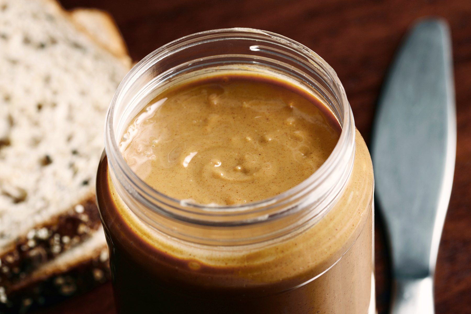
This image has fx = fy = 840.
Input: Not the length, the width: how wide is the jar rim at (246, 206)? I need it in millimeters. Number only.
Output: 69
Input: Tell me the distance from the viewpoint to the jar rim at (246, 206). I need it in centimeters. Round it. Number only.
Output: 22
